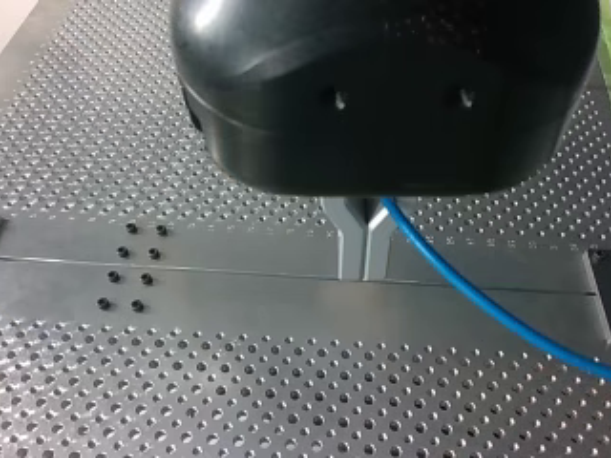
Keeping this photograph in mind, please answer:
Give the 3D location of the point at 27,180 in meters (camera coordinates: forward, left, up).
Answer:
(0.636, 0.299, 0.052)

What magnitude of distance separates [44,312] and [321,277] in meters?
0.251

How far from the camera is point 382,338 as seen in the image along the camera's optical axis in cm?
50.3

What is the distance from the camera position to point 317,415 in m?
0.457

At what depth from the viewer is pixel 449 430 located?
1.479 feet

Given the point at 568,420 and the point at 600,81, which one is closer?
the point at 568,420

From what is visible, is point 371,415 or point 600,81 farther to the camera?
point 600,81

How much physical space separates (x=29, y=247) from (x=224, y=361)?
23.7 centimetres

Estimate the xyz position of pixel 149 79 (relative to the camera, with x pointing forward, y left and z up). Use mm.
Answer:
(758, 200, 192)

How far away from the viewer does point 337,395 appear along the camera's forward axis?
467 mm

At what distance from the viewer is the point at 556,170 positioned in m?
0.644

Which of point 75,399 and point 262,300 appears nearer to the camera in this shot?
point 75,399

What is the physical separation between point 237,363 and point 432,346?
0.551 ft

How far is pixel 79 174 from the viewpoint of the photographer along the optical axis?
0.643 m

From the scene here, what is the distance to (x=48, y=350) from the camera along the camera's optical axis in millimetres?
497

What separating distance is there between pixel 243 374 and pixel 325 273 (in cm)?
12.7

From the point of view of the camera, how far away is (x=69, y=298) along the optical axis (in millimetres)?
533

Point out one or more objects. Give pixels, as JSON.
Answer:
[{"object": "cable", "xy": [518, 323]}]
